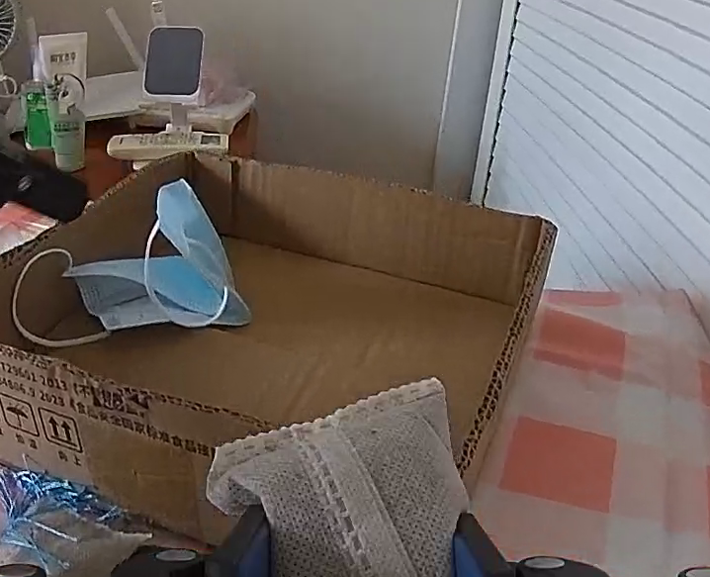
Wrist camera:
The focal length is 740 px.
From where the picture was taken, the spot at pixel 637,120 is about 60 centimeters away.
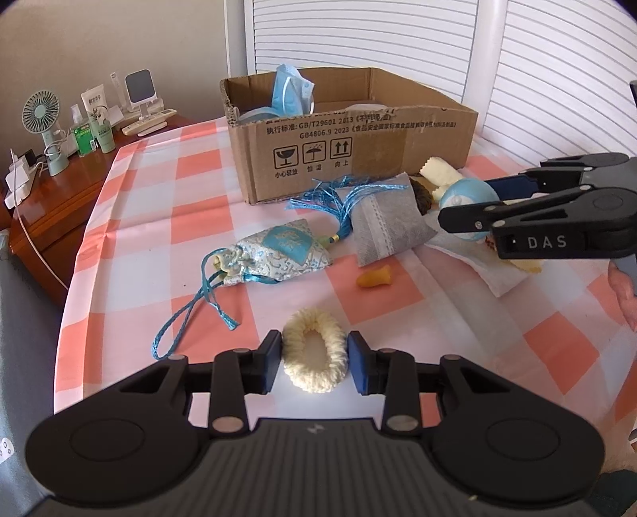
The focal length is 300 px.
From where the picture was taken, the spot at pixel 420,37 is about 42 centimeters away.
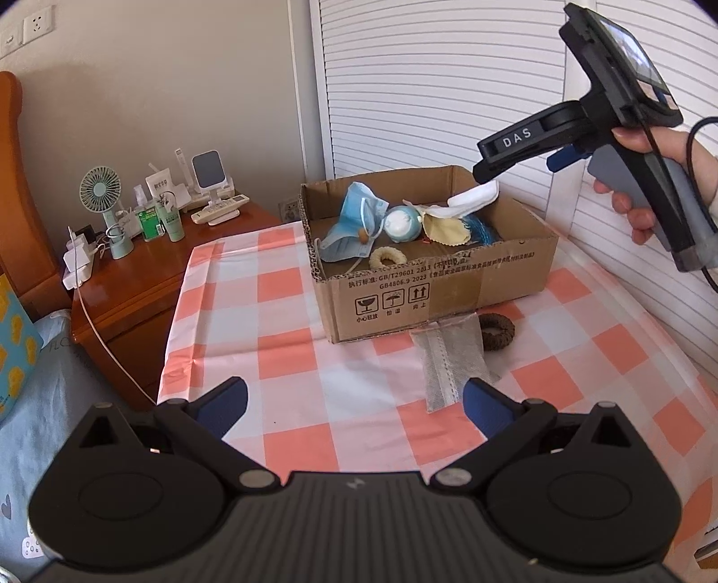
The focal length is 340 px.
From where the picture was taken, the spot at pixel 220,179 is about 65 centimeters away.
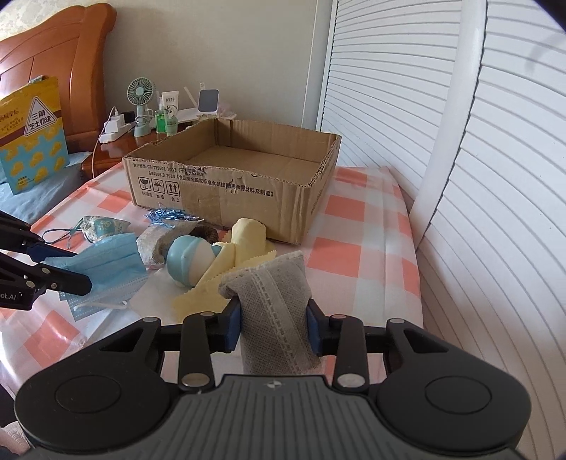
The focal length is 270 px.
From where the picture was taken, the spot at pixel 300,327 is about 13 centimeters away.
